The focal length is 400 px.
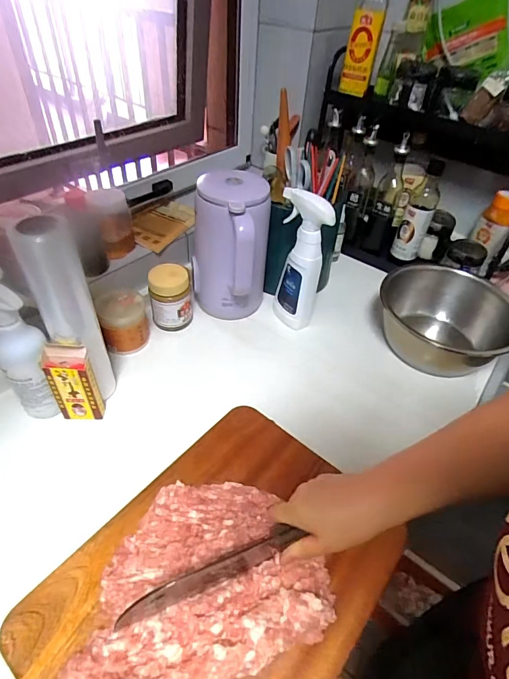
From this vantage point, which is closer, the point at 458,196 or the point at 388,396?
the point at 388,396

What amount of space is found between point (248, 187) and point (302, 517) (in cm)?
52.3

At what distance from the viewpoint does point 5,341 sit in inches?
20.44

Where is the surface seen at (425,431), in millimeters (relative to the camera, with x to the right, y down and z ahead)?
(304, 165, 704)

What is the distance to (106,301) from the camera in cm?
68.1

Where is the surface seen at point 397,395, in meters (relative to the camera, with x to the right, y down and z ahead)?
(0.260, 0.102, 0.719)

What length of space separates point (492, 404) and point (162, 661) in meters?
0.41

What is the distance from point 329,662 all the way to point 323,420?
364mm

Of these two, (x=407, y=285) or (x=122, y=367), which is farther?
(x=407, y=285)

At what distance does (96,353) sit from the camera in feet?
1.98

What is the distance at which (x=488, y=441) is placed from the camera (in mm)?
373

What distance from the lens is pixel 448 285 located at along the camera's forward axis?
0.82m

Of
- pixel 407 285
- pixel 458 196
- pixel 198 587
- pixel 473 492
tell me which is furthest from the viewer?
pixel 458 196

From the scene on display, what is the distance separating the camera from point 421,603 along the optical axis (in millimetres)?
994

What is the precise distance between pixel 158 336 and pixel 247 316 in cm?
18.5

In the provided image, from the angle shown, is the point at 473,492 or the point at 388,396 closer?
the point at 473,492

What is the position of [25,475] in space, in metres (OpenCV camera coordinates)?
(-0.363, 0.215, 0.626)

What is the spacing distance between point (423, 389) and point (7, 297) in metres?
0.67

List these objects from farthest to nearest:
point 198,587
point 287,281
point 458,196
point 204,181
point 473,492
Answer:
point 458,196 → point 287,281 → point 204,181 → point 198,587 → point 473,492

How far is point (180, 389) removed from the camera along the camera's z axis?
70.9 cm

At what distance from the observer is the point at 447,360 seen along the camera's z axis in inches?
28.46

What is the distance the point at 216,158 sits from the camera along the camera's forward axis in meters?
0.95

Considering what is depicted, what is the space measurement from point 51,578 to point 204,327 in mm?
474
